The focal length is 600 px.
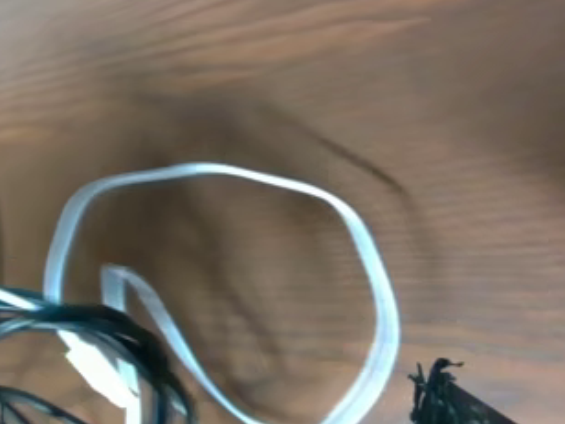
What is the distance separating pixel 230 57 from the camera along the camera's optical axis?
1.224ft

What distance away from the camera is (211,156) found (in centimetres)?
36.0

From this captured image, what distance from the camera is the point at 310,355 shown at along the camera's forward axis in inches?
11.59

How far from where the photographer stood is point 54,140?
450 mm

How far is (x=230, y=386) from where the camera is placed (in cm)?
31.2

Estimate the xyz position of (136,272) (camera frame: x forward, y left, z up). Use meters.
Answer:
(0.368, 0.093, -0.038)

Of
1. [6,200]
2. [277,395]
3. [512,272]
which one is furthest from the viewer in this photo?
[6,200]

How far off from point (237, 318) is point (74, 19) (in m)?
0.30

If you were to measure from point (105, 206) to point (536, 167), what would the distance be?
0.26 metres

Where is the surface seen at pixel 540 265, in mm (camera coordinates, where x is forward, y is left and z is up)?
(255, -101, -22)

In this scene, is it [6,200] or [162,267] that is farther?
[6,200]

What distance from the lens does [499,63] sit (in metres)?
0.29

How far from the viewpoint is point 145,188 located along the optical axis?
0.38 metres

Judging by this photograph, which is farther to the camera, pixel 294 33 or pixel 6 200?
pixel 6 200

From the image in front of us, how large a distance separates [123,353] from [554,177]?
18.7cm

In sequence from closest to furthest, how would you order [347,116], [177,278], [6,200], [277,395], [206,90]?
[277,395]
[347,116]
[177,278]
[206,90]
[6,200]

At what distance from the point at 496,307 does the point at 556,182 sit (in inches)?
2.21

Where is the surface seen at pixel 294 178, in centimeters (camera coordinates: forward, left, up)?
(32.6, -0.5, 1.8)

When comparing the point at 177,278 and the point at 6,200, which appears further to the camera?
the point at 6,200

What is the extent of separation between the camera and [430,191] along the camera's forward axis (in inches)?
11.28

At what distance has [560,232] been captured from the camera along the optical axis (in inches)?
10.06

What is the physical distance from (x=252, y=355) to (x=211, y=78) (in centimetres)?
17.5

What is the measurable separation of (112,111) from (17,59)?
15.9 cm
